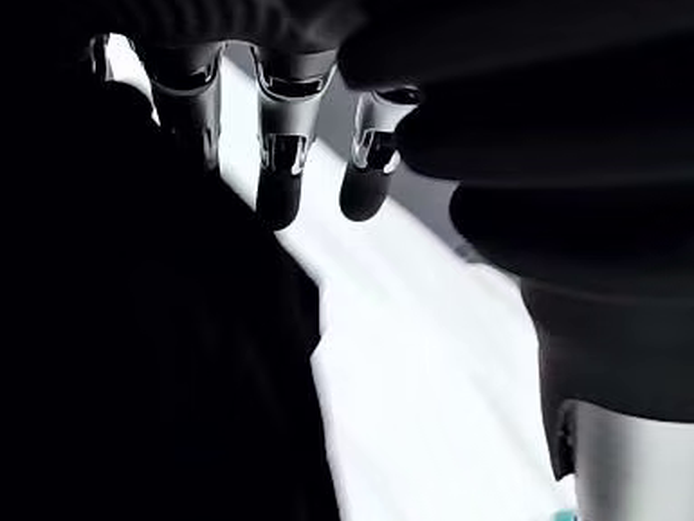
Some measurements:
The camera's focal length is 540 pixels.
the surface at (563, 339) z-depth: 8.0 cm
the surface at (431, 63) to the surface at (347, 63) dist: 1.4 cm
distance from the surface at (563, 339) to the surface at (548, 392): 1.1 cm
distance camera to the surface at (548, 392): 8.6 cm
